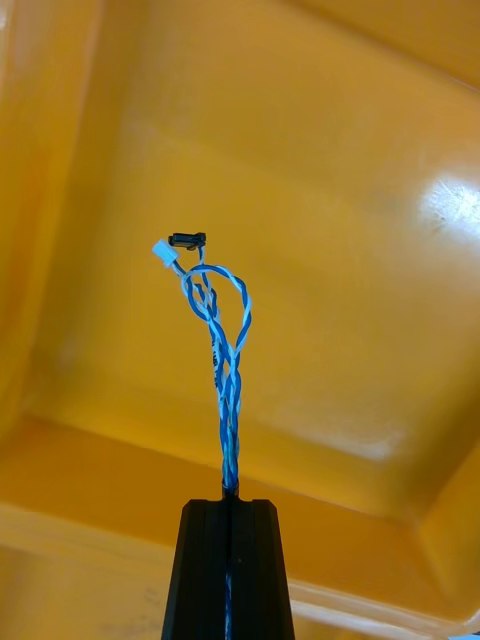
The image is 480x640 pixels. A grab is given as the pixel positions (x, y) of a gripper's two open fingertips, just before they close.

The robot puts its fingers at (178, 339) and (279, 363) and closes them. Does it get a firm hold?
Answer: Yes

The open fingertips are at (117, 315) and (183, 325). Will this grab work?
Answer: No

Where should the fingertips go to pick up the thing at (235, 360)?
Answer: [[198, 332], [262, 344]]

